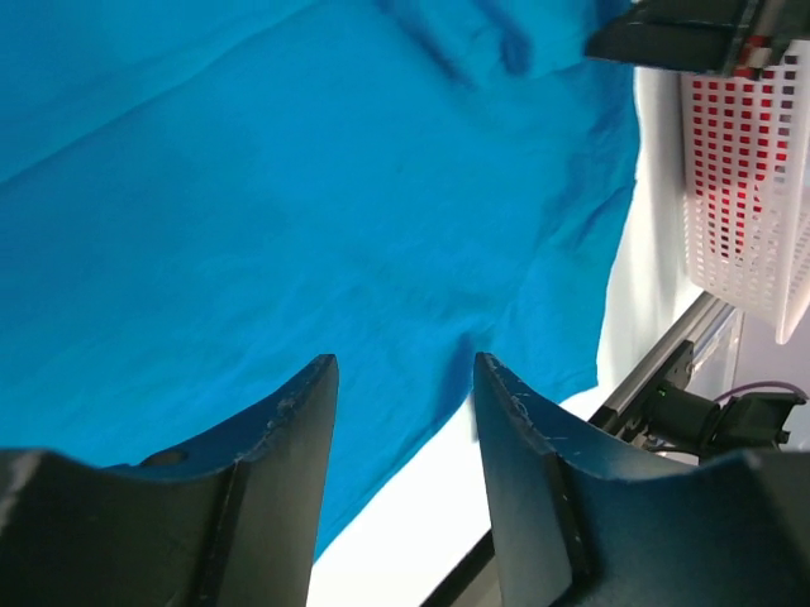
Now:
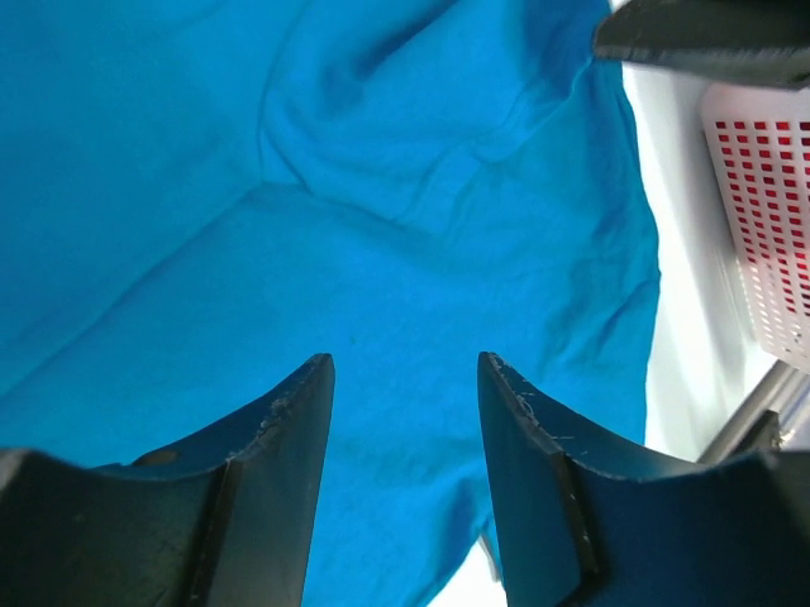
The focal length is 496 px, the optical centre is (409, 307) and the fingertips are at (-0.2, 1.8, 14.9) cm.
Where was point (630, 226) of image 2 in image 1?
[623, 128]
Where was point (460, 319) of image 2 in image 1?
[481, 179]
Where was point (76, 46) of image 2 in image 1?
out of view
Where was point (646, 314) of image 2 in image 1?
[618, 218]
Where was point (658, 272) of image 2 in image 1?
[634, 180]
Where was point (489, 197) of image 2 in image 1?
[521, 70]
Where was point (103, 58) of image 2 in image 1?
out of view
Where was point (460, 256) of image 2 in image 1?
[490, 116]
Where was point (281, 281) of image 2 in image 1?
[349, 93]
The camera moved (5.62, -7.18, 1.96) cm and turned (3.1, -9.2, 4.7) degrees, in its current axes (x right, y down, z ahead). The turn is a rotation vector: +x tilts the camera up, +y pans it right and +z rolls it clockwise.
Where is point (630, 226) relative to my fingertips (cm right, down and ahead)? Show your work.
Same point in image 1: (623, 128)
Lens distortion: small
With the camera's turn undone = (623, 128) rotated by (-3.1, 9.2, -4.7) degrees = (704, 123)
Parallax in y = 123 - 226 = -103 px
Pixels from centre = 123 - 307 = -184 px
Depth = (focal length × move down - pixels from centre × move ahead) / parallax = (496 × (-7.18) - (-184) × 1.96) / (-103) = (-3561.28 - (-360.64)) / (-103) = -3200.64 / (-103) = 31.1 cm
Right of the camera = (x - centre x) × depth / focal length = (630 - 409) × 31.1 / 496 = 13.9 cm
Down from the camera = (y - centre y) × depth / focal length = (226 - 307) × 31.1 / 496 = -5.1 cm
Offset = (right, down, depth) - fingertips = (13.9, -5.1, 31.1) - (-0.2, 1.8, 14.9) = (14.1, -6.9, 16.2) cm
Between the fingers? no
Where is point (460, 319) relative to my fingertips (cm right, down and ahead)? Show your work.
Same point in image 1: (481, 179)
Lens distortion: small
With the camera's turn undone = (481, 179) rotated by (-3.1, 9.2, -4.7) degrees = (553, 194)
Parallax in y = 194 - 319 = -125 px
Pixels from centre = 194 - 307 = -113 px
Depth = (focal length × move down - pixels from centre × move ahead) / parallax = (496 × (-7.18) - (-113) × 1.96) / (-125) = (-3561.28 - (-221.48)) / (-125) = -3339.8 / (-125) = 26.7 cm
Right of the camera = (x - centre x) × depth / focal length = (460 - 409) × 26.7 / 496 = 2.7 cm
Down from the camera = (y - centre y) × depth / focal length = (319 - 307) × 26.7 / 496 = 0.6 cm
Offset = (right, down, depth) - fingertips = (2.7, 0.6, 26.7) - (-0.2, 1.8, 14.9) = (2.9, -1.2, 11.8) cm
Between the fingers? no
